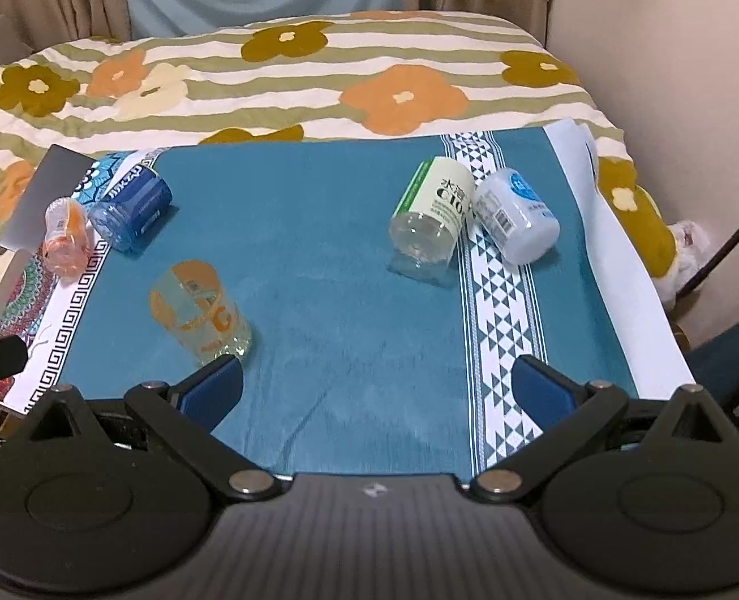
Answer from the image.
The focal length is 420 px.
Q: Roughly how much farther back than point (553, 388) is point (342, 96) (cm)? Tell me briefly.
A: The difference in camera distance, point (342, 96) minus point (553, 388), is 75.0 cm.
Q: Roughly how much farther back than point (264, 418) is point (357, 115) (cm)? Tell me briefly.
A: The difference in camera distance, point (357, 115) minus point (264, 418), is 50.5 cm.
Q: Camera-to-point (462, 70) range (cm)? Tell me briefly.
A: Measured from the camera, point (462, 70) is 88.9 cm away.
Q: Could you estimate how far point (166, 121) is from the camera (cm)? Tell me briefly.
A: Point (166, 121) has a depth from the camera of 87.4 cm.
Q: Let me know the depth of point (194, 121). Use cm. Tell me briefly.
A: Seen from the camera, point (194, 121) lies at a depth of 86.0 cm.
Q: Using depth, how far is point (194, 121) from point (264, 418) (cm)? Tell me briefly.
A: Point (194, 121) and point (264, 418) are 80.9 cm apart.
